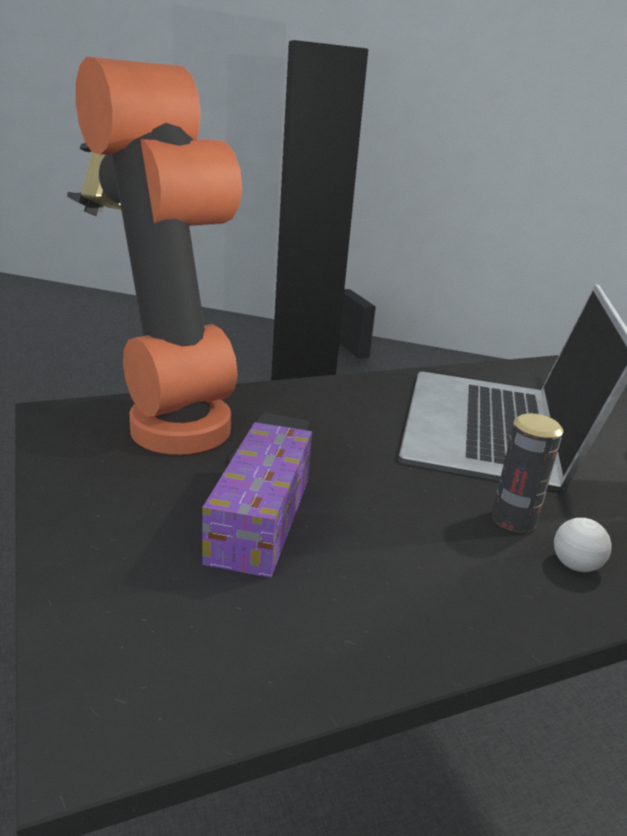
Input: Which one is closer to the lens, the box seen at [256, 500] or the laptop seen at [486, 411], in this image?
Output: box
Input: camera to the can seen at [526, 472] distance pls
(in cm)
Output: 72.6
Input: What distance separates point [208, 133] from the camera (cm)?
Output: 330.7
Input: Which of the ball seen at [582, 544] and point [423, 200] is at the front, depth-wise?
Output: ball seen at [582, 544]
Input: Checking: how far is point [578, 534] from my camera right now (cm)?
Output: 68.5
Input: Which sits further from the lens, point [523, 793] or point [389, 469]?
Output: point [523, 793]
